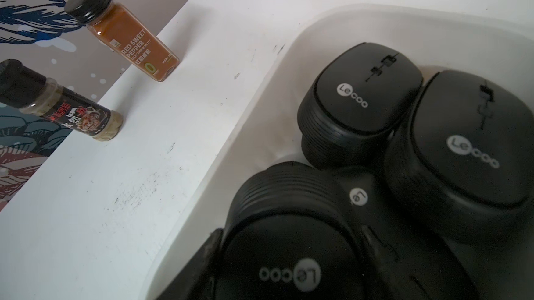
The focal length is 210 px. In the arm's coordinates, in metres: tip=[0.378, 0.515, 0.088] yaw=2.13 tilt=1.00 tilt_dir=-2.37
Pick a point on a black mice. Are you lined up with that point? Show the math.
Black mice: pixel (358, 99)
Spot straight below the gripper: (292, 238)
Error right in the picture ≈ 0.039 m
Error up in the picture ≈ 0.069 m
Picture right, in the arm's axes = (cos(yaw), sin(yaw)) = (cos(2.13), sin(2.13)) = (-0.531, 0.848)
Picture up, in the arm's axes = (-sin(yaw), cos(yaw)) = (-0.848, -0.531)
Move = error right · picture right + error up · picture up = 0.039 · (-0.531, 0.848) + 0.069 · (-0.848, -0.531) = (-0.079, -0.004) m
New position = tip + move = (0.378, 0.515) + (-0.079, -0.004) = (0.299, 0.511) m
Distance to move = √((-0.079)² + (-0.004)²) = 0.079 m
Lined up (within 0.02 m)? 0.079 ≥ 0.02, so no
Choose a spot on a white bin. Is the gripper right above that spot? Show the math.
White bin: pixel (533, 271)
Spot straight below the gripper: (292, 238)
Error right in the picture ≈ 0.095 m
Error up in the picture ≈ -0.010 m
Picture right, in the arm's axes = (cos(yaw), sin(yaw)) = (cos(2.13), sin(2.13)) = (-0.531, 0.848)
Picture up, in the arm's axes = (-sin(yaw), cos(yaw)) = (-0.848, -0.531)
Move = error right · picture right + error up · picture up = 0.095 · (-0.531, 0.848) + (-0.010) · (-0.848, -0.531) = (-0.042, 0.086) m
New position = tip + move = (0.378, 0.515) + (-0.042, 0.086) = (0.336, 0.601) m
Distance to move = √((-0.042)² + 0.086²) = 0.096 m
Lined up (within 0.02 m)? 0.096 ≥ 0.02, so no
